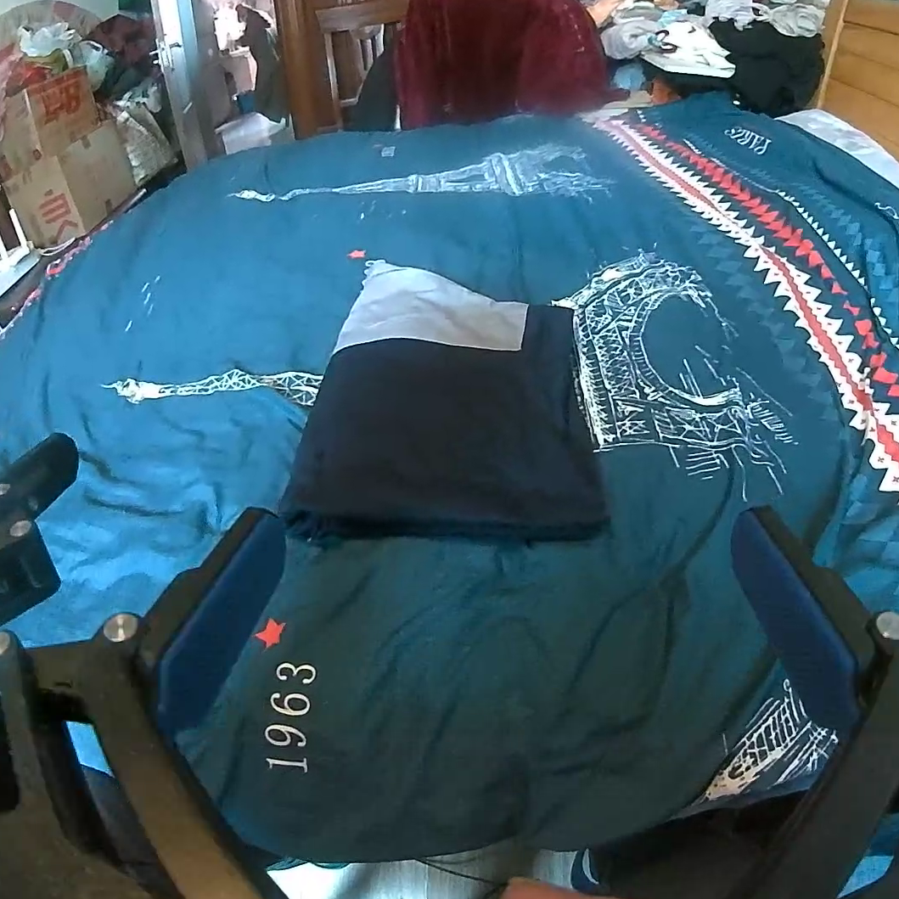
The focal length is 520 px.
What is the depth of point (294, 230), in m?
0.823
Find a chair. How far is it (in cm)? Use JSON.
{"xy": [503, 53], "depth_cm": 139.4}
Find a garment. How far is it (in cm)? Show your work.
Pixel: (452, 427)
Edge pixels: (315, 402), (580, 403)
Apparent size = sqrt((580 - 315)**2 + (403 - 402)**2) = 265 px
Real size ~ 25.2 cm
Distance from the camera = focal length * real size / apparent size = 520 * 25.2 / 265 = 49.4 cm
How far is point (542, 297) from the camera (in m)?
0.626
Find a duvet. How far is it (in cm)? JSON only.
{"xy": [682, 597], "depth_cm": 33.7}
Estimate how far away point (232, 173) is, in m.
1.084
